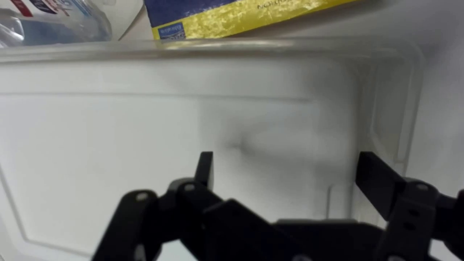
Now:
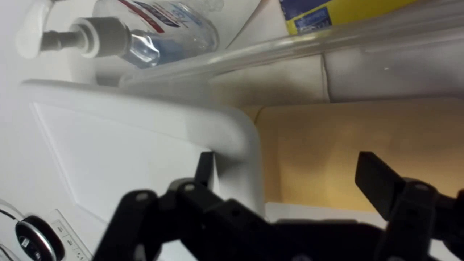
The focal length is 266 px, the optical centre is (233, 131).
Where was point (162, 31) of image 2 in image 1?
[30, 15]
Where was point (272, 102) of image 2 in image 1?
hidden
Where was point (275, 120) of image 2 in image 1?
hidden
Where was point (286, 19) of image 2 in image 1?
[152, 26]
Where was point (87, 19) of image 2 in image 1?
out of view
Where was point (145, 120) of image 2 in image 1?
out of view
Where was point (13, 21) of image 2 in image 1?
out of view
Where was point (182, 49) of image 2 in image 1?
[57, 35]
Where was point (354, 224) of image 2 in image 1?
on the gripper
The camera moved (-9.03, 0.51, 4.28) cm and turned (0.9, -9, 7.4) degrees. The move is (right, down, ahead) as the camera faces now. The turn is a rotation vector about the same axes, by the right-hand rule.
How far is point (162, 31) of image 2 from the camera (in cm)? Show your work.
In image 1: (30, 15)
Lens distortion: small
Corrected for the turn = (30, 15) rotated by (-0.9, 9, -7.4) degrees = (79, 53)
Disparity in x = 79 − 162 = -83 px
Pixels from centre = 79 − 233 = -154 px
Depth = (focal length × move right − pixels from centre × move ahead) / disparity = (266 × (-9.03) − (-154) × 4.28) / (-83) = (-2401.98 − (-659.12)) / (-83) = -1742.86 / (-83) = 21.0 cm
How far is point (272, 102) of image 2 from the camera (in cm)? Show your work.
In image 1: hidden, so can't triangulate
Depth ≈ 27.9 cm
